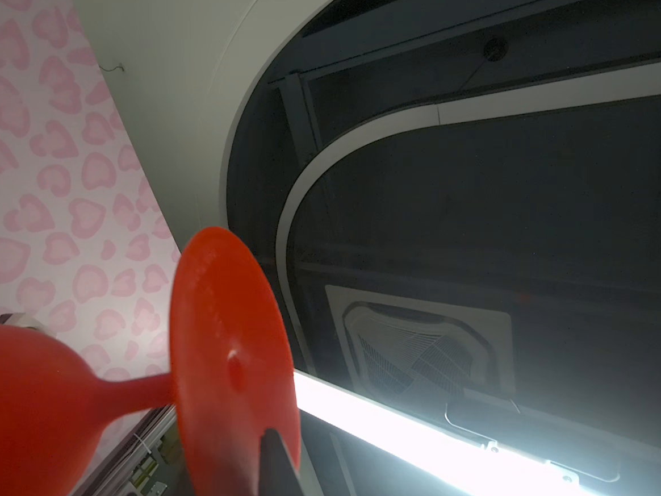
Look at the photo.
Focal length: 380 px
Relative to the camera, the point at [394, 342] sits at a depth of 95.0 inches.
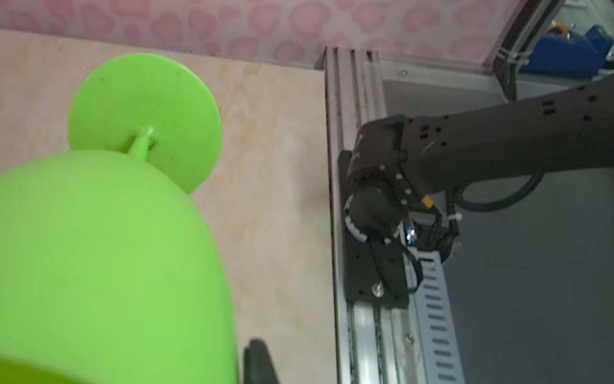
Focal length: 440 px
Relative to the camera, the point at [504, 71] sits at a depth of 30.7 inches.
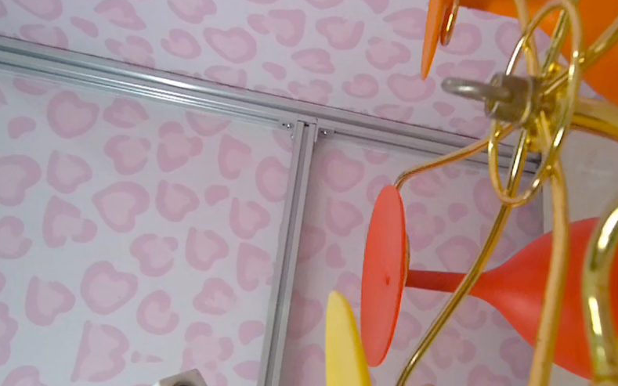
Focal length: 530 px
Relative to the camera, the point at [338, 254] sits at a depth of 32.3 inches.
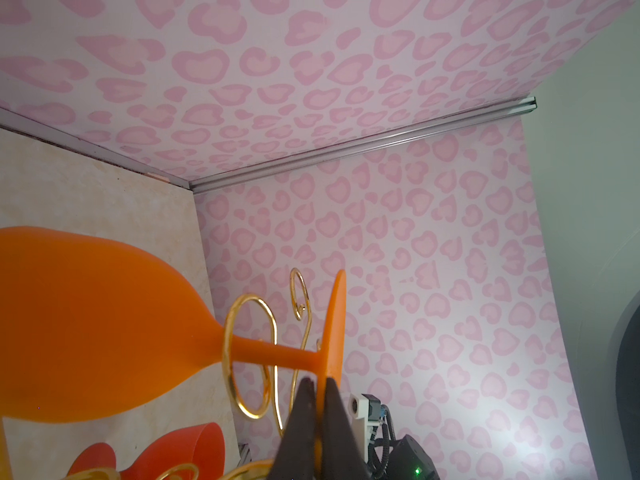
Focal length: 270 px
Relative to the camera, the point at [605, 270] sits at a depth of 69.5 inches.
